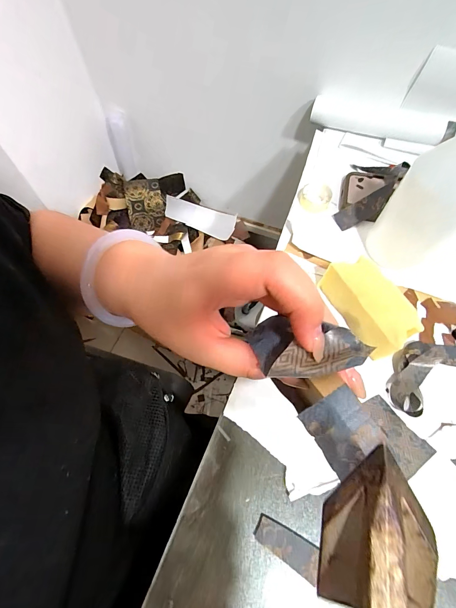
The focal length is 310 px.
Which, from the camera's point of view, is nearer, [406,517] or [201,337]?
[406,517]

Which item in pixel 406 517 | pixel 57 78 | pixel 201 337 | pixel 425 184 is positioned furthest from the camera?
pixel 57 78

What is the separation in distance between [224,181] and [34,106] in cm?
39.9

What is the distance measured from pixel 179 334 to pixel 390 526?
0.424ft

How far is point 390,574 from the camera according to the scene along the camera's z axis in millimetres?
85

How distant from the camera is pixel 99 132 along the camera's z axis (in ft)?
2.340

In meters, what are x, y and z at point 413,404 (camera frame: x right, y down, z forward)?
(0.183, 0.099, 0.301)

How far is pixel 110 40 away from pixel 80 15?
4.8 centimetres

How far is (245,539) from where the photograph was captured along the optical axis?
0.271 m

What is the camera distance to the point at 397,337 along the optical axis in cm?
30.0

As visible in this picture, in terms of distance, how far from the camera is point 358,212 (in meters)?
0.399

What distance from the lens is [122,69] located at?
1.721 feet

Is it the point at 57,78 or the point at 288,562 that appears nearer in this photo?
the point at 288,562

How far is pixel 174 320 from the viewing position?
0.181 metres

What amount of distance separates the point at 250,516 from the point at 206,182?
715 mm

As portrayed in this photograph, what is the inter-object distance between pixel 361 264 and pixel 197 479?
0.279m

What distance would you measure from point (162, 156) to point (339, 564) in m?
0.797

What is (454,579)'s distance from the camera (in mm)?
254

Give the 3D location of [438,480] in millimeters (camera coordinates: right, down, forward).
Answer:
(195, 163, 282)

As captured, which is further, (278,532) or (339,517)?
(278,532)

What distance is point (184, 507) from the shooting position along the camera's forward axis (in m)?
0.284

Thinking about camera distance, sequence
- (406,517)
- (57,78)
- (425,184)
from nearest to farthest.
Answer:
1. (406,517)
2. (425,184)
3. (57,78)

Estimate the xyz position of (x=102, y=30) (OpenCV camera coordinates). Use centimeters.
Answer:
(-18.7, -40.8, 45.6)
